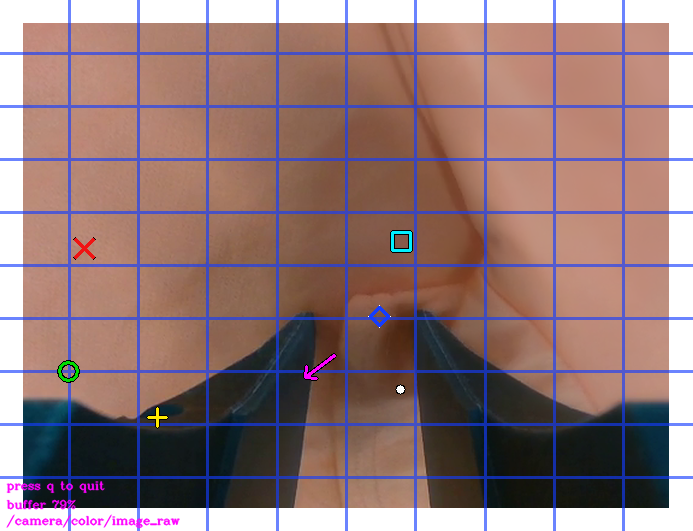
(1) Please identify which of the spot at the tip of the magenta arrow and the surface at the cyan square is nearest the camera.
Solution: The spot at the tip of the magenta arrow.
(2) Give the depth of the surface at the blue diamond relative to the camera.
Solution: 15.5cm.
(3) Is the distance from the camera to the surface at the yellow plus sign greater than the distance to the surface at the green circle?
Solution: No.
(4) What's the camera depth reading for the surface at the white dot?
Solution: 16.5cm.
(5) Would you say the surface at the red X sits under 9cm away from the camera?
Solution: No.
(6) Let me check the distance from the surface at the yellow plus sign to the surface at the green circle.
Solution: 10.6cm.
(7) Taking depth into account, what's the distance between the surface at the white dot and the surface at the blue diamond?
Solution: 3.0cm.
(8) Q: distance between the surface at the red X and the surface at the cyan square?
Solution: 9.5cm.
